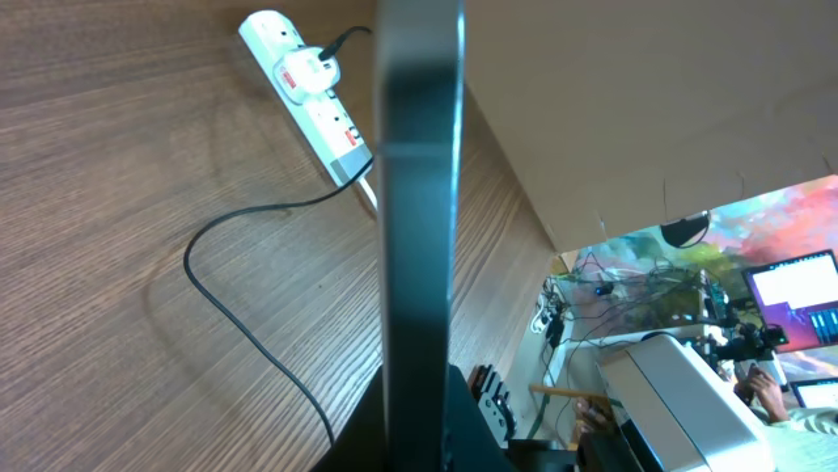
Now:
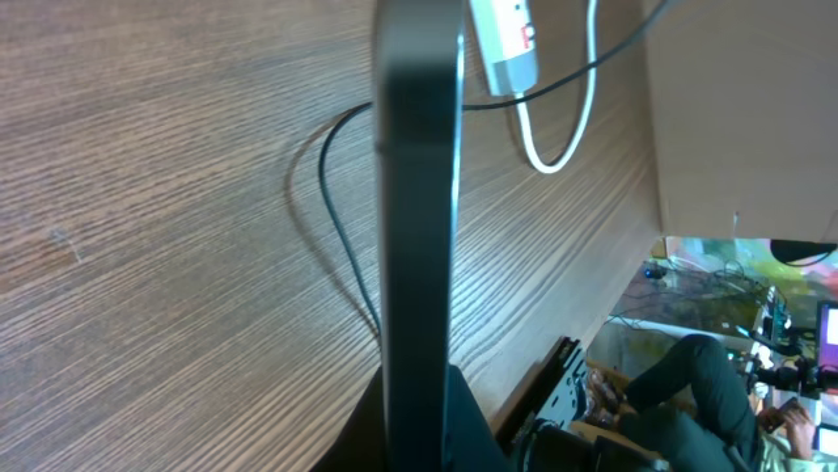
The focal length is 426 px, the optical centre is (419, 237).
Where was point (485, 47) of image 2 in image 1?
[320, 154]
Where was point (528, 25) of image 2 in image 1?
[351, 128]
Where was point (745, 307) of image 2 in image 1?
[687, 295]
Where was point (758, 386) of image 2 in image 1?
[722, 364]
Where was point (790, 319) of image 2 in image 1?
[726, 294]
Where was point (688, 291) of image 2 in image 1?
[638, 297]
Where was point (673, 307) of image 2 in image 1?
[633, 315]
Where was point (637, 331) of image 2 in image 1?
[604, 348]
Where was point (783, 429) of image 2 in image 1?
[756, 397]
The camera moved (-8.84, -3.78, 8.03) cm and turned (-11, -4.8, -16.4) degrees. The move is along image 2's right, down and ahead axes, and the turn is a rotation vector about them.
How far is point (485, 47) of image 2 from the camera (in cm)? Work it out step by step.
Same point in image 1: (320, 154)
Lens distortion: small
Without the rotation = (320, 154) rotated by (11, 4.8, 16.4) degrees = (392, 46)
Shift in x = 392 - 485 = -93 px
Pixels from centre = 392 - 419 = -27 px
Depth = (focal length × move right - pixels from centre × move ahead) / shift = (426 × (-8.84) - (-27) × 8.03) / (-93) = (-3765.84 - (-216.81)) / (-93) = -3549.03 / (-93) = 38.2 cm
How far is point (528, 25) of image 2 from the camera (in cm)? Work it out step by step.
Same point in image 1: (351, 128)
Lens distortion: small
Without the rotation = (351, 128) rotated by (11, 4.8, 16.4) degrees = (431, 26)
Shift in x = 431 - 528 = -97 px
Pixels from centre = 431 - 419 = 12 px
Depth = (focal length × move right - pixels from centre × move ahead) / shift = (426 × (-8.84) - 12 × 8.03) / (-97) = (-3765.84 - 96.36) / (-97) = -3862.2 / (-97) = 39.8 cm
